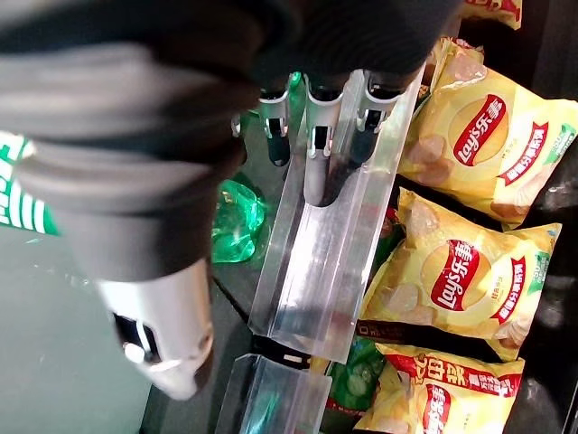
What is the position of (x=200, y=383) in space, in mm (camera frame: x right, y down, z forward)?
(-23, 46, 86)

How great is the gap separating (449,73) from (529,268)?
23.2 centimetres

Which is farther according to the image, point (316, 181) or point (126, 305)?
point (316, 181)

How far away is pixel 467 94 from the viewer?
12.31 inches

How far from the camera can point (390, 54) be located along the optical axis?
0.080 m

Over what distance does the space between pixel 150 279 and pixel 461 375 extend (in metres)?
0.414

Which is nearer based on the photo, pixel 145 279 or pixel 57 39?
pixel 57 39

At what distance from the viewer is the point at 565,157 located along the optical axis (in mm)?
329

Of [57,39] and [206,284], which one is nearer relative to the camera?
[57,39]

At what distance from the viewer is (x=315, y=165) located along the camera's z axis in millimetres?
144

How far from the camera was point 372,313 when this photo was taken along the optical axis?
378 mm

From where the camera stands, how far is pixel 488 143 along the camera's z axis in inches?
12.81

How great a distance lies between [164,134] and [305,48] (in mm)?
44

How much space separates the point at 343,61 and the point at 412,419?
1.380 ft

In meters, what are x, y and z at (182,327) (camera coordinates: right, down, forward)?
(-0.023, 0.024, 0.072)

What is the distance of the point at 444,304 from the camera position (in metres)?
0.334

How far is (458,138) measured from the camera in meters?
0.329

